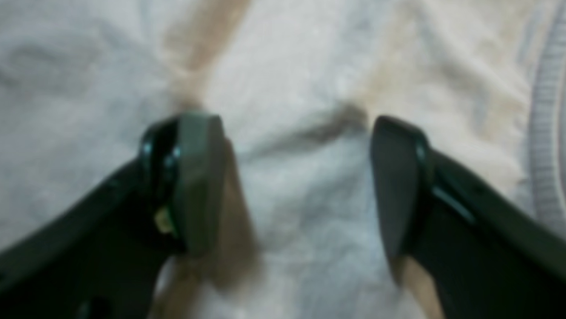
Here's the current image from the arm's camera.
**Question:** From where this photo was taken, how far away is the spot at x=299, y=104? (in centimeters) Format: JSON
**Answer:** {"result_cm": 14.1}

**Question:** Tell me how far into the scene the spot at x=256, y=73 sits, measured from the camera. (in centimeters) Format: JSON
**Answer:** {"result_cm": 14.9}

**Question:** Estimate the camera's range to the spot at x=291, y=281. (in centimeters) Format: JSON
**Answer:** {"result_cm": 13.7}

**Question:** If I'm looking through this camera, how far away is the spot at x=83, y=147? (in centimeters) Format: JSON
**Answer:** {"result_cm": 14.4}

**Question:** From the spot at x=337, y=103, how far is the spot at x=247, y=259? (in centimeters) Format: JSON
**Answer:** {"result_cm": 7.5}

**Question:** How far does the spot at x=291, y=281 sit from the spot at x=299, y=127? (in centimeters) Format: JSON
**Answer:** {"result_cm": 6.4}

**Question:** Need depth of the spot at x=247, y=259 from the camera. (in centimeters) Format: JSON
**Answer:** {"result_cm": 13.9}

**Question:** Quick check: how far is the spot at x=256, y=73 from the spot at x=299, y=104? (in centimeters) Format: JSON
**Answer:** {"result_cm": 2.5}

